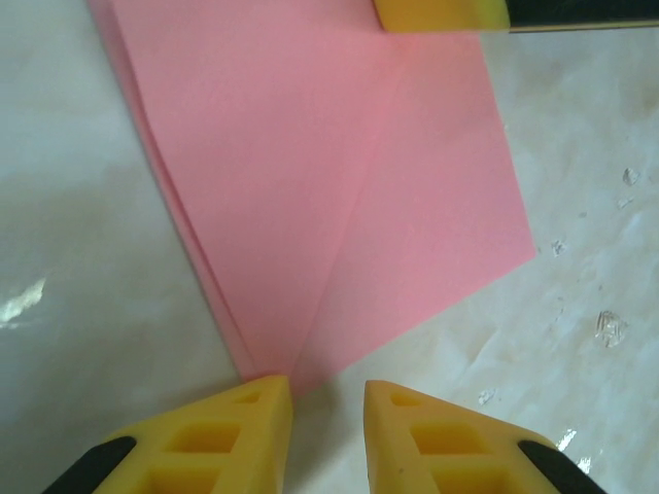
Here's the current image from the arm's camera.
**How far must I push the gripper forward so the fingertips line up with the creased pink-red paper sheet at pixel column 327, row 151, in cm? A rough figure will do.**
3 centimeters

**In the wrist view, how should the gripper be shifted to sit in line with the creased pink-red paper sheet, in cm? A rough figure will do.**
0 centimeters to the right, 5 centimeters up

